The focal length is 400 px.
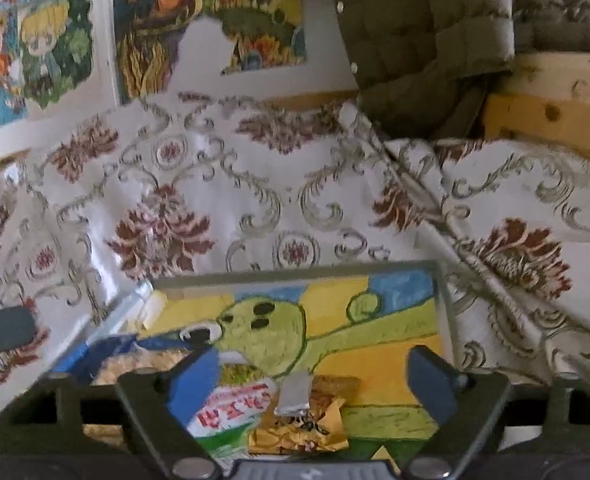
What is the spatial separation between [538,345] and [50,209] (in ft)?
2.201

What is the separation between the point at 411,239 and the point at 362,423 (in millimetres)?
280

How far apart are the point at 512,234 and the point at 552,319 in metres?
0.124

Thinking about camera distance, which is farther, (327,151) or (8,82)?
(8,82)

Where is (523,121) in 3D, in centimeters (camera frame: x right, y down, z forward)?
(33.0, -17.6, 50.2)

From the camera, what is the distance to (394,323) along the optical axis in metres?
0.362

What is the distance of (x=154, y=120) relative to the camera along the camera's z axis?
2.369 feet

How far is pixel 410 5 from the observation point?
62.1 cm

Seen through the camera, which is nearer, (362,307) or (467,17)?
(362,307)

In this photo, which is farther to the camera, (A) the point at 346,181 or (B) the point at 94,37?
(B) the point at 94,37

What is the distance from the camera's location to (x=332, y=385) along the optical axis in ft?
0.992

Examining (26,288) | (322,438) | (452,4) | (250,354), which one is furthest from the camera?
(452,4)

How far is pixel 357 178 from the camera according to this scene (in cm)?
63.2

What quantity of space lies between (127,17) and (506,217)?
3.450 ft

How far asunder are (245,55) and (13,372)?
94.2 cm

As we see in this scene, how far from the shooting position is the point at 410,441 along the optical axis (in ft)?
0.785

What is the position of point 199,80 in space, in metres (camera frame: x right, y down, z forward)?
(-0.263, -0.435, 1.018)

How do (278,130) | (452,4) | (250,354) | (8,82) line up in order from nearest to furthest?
(250,354)
(452,4)
(278,130)
(8,82)

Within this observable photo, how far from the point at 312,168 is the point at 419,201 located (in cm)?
17.8

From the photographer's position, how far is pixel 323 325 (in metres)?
0.385

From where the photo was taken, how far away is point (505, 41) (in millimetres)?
480

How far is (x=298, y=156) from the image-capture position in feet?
2.110

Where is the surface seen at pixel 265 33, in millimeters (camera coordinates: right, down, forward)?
(-86, -561, 994)
